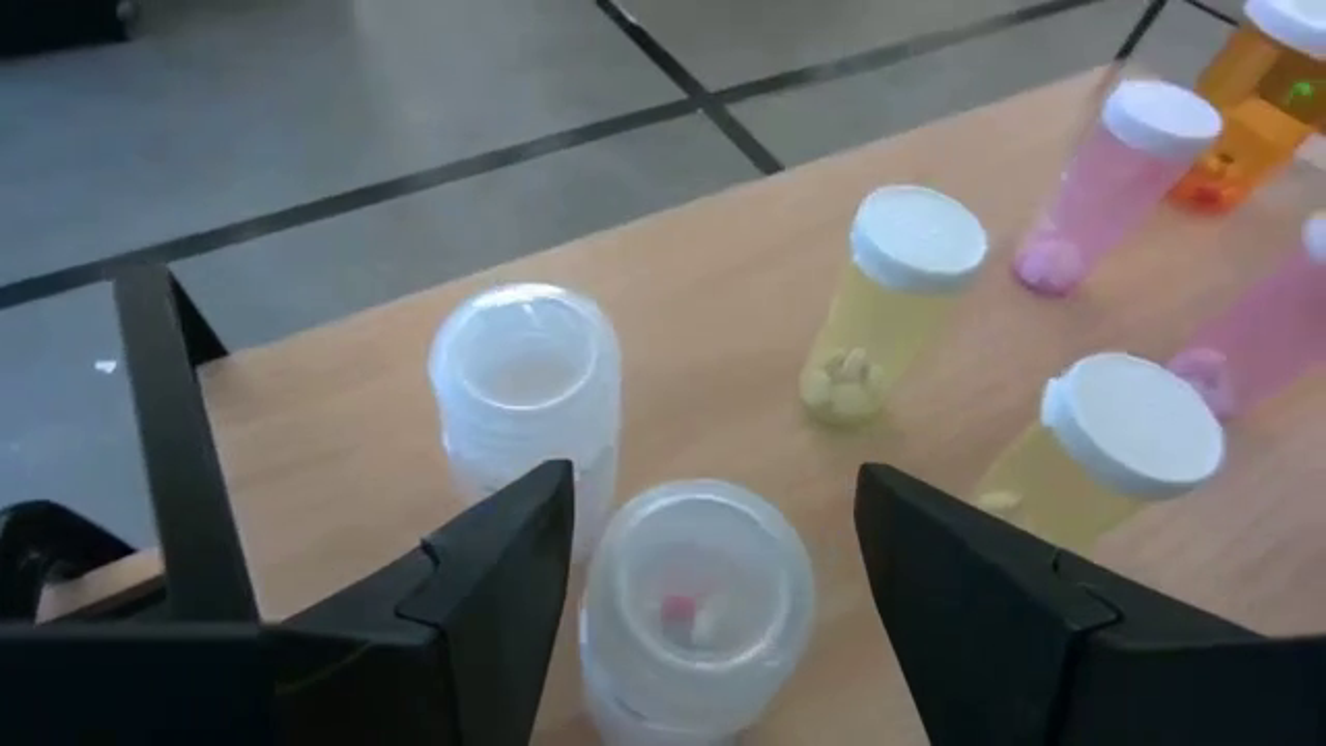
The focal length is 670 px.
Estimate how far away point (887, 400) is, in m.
0.18
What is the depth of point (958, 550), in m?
0.08
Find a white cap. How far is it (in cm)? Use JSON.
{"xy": [1130, 417], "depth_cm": 11.6}
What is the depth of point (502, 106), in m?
1.81
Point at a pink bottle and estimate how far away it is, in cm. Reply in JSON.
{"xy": [1157, 127], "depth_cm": 17.2}
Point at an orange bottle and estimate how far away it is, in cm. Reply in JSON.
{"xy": [1264, 79], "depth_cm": 22.1}
